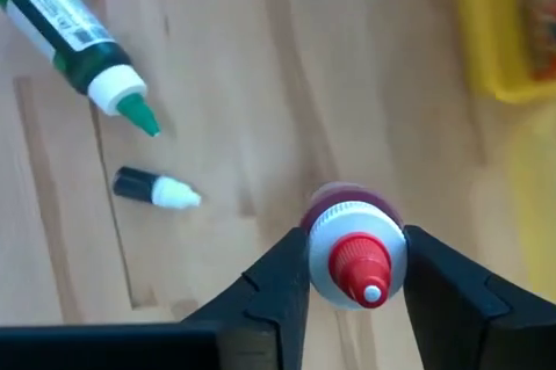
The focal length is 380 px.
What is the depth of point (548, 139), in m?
0.229
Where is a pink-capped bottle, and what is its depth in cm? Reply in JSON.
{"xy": [353, 225], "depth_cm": 9.7}
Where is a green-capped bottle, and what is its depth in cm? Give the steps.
Pixel: (38, 0)
Opposite edges: (56, 67), (101, 26)
Span in pixels = sqrt((101 - 56)^2 + (67 - 26)^2) = 61 px
True span: about 3.3 cm
Distance from the camera = focal length * true span / span in pixels = 380 * 3.3 / 61 = 20.6 cm
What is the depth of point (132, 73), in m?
0.208
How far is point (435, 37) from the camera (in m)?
0.228
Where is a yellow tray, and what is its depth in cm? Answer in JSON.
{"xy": [499, 9], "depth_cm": 22.4}
